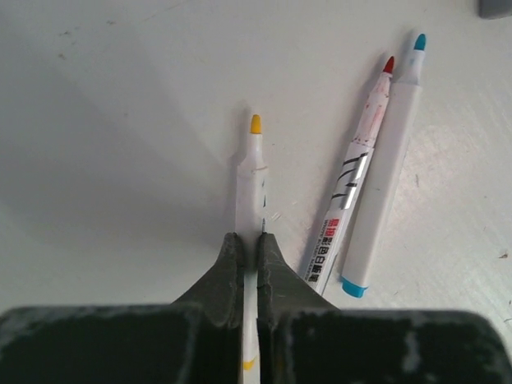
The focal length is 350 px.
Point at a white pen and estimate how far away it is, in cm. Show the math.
Position in the image: (394, 136)
Endpoints: (351, 295), (421, 34)
Apparent size = √((421 - 351)² + (295 - 34)²) = 270 px
Physical size ≈ 11.1 cm
Depth = focal length · physical size / apparent size = 350 · 11.1 / 270 = 14.4 cm
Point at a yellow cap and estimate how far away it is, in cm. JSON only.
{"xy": [256, 117], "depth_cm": 13.9}
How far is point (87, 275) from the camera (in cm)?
15.0
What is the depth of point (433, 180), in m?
0.157
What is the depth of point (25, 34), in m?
0.125
